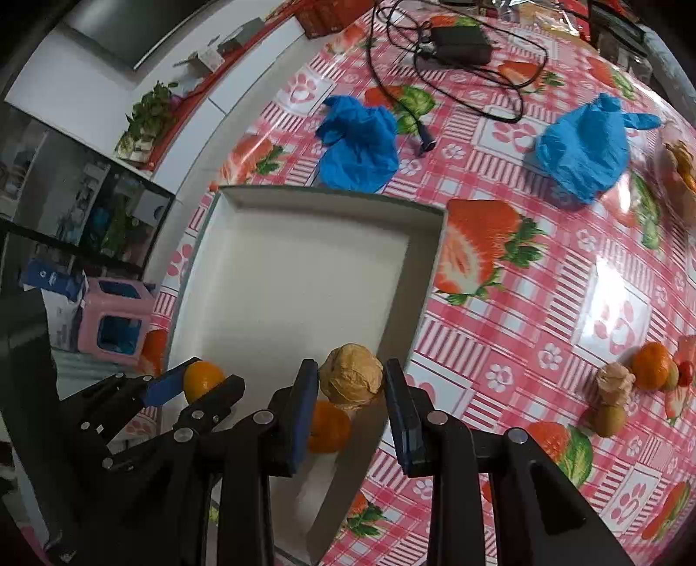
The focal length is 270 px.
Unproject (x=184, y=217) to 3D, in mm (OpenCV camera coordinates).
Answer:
(-868, -415, 1168)

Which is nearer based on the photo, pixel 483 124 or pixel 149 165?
pixel 483 124

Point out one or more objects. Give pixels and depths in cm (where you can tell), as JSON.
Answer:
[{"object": "tan papery husk fruit", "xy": [351, 380], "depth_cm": 11.8}, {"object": "brownish-green fruit", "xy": [610, 420]}]

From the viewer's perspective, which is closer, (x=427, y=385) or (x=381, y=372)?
(x=381, y=372)

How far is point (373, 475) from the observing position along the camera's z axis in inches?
6.61

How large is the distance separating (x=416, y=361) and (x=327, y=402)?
0.217 ft

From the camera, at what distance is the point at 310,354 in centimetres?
19.8

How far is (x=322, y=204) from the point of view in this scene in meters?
0.20

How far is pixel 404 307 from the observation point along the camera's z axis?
0.597 feet

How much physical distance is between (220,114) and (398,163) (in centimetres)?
151.1

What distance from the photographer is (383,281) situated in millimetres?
190

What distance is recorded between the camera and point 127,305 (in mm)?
862

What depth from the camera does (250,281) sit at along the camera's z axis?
0.757 ft

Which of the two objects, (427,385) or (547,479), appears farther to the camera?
(427,385)

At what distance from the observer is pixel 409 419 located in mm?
77

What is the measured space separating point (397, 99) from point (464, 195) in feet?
0.43

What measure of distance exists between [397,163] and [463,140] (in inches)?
2.68

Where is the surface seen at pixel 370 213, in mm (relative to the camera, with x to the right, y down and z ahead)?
(14, -62, 191)
